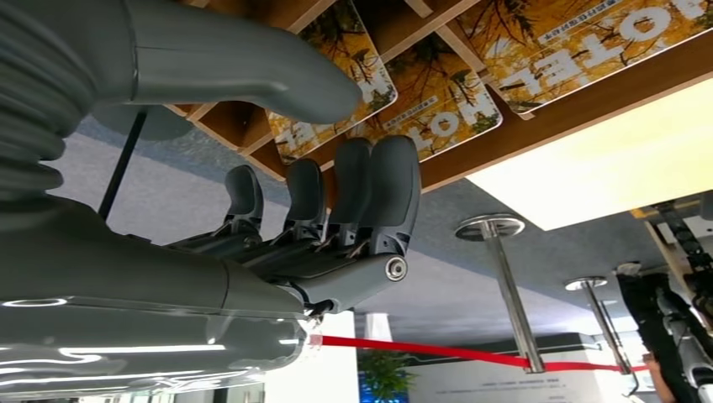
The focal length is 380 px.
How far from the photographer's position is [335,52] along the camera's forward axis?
0.15 metres

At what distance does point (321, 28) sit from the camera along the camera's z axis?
154 mm
